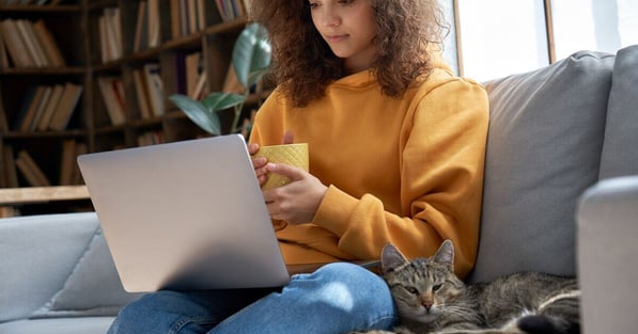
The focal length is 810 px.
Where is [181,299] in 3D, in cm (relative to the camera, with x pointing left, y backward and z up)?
(24, -143, -23)

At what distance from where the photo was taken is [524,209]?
1.53 metres

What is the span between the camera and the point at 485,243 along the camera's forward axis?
5.22 feet

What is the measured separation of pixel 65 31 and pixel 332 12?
4186 millimetres

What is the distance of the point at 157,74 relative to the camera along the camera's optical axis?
15.9 ft

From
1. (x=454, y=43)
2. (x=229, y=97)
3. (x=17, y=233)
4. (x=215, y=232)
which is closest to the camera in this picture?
(x=215, y=232)

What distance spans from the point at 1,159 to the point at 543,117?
4.29 meters

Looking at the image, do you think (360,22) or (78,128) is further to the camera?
(78,128)

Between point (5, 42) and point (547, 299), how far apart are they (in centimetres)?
467

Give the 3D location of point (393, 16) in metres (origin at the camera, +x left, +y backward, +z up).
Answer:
(-0.16, -1.78, 0.33)

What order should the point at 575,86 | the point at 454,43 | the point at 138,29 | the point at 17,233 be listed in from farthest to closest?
the point at 138,29 > the point at 454,43 > the point at 17,233 > the point at 575,86

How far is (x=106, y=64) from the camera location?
522cm

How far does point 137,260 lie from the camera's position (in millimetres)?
1452

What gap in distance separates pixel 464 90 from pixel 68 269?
4.35 feet

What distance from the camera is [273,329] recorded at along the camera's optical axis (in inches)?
49.6

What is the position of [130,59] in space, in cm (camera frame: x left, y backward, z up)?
(115, -496, 66)

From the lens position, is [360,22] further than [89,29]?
No

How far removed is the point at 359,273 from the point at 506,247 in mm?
339

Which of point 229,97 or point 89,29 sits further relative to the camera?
point 89,29

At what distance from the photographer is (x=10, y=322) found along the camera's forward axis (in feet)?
7.35

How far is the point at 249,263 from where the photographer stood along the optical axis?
1293 mm

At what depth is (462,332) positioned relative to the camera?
3.44 feet

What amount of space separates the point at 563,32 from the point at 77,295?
1.69 m
